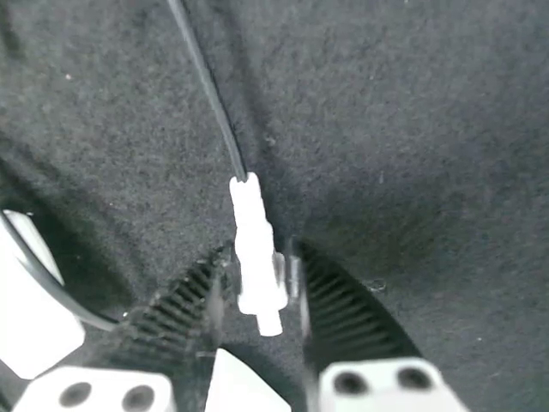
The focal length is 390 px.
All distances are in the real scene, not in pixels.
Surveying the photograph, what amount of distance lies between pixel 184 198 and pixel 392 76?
68mm

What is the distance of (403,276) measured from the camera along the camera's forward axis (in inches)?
5.07

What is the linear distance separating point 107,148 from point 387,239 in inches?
3.49

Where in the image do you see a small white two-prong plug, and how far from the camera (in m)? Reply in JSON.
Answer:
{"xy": [255, 228], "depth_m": 0.110}

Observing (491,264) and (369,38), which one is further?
(491,264)

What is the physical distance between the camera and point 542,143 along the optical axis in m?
0.11

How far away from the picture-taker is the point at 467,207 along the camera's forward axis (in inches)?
4.58

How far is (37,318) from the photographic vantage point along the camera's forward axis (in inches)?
4.51

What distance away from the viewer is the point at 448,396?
0.243 feet

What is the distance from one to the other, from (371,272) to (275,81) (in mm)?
69

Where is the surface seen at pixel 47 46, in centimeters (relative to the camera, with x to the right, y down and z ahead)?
(-5.7, -4.0, 10.1)

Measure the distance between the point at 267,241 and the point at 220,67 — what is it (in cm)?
4.9

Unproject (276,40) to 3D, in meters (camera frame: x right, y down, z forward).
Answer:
(0.002, -0.040, 0.097)

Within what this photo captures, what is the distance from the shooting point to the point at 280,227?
0.401 feet

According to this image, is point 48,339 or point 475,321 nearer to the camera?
point 48,339

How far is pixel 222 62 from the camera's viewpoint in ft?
0.33

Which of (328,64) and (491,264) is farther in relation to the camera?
(491,264)

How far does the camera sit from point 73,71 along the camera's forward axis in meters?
0.10
